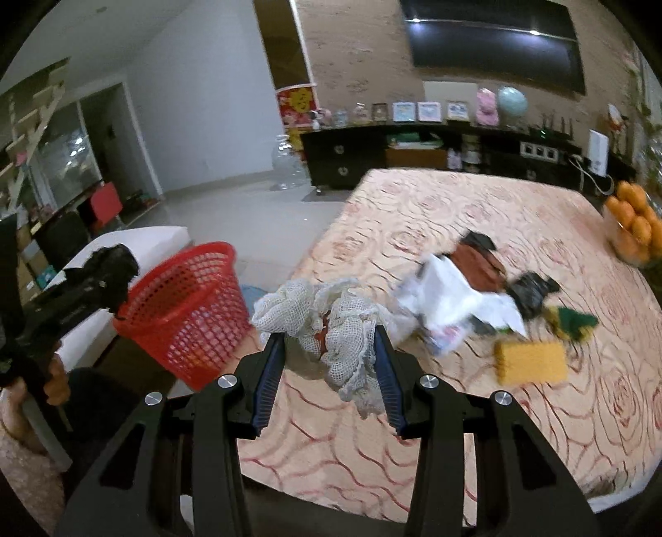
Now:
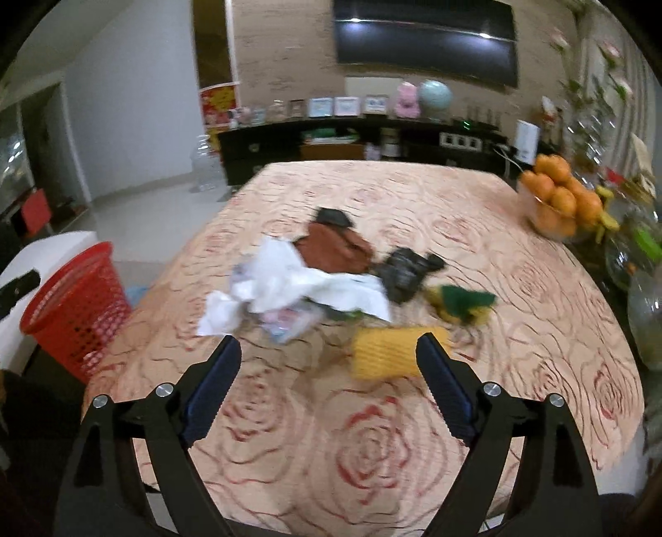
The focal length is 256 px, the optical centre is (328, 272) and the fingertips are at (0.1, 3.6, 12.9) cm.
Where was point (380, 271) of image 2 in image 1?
[513, 291]
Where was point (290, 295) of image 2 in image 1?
[461, 313]
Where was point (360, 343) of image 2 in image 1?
[507, 356]
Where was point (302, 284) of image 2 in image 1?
[470, 303]
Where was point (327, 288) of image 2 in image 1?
[483, 307]
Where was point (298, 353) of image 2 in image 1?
[451, 363]
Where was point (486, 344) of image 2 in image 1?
[586, 359]
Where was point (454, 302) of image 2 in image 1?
[568, 322]
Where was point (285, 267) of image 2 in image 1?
[455, 287]
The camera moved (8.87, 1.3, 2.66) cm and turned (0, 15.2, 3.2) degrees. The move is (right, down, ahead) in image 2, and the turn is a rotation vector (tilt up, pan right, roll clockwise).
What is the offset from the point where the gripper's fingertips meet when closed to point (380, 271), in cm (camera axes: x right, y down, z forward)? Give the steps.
Match in image 1: (513, 291)
Lens distortion: too large to triangulate
Depth by eye ≈ 23.6 cm
Right of the camera = (x - centre x) · depth / focal length = (380 - 328) · 23.6 / 256 = 4.8 cm
Down from the camera = (y - centre y) · depth / focal length = (271 - 272) · 23.6 / 256 = -0.1 cm
From the fingertips = (right, down, depth) - fingertips = (4.8, -0.1, 23.6) - (0.1, 3.6, 12.9) = (4.7, -3.7, 10.7) cm
If I closed now, would that point be between the fingertips? no
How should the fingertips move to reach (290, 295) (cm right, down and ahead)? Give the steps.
Match in image 1: (461, 313)
Lens distortion: too large to triangulate
Depth by eye ≈ 19.5 cm
Right of the camera = (x - centre x) · depth / focal length = (290 - 328) · 19.5 / 256 = -2.9 cm
Down from the camera = (y - centre y) · depth / focal length = (295 - 272) · 19.5 / 256 = 1.8 cm
From the fingertips = (right, down, depth) - fingertips = (-2.9, 1.8, 19.5) - (0.1, 3.6, 12.9) = (-3.0, -1.8, 6.6) cm
If I closed now, would that point be between the fingertips? no
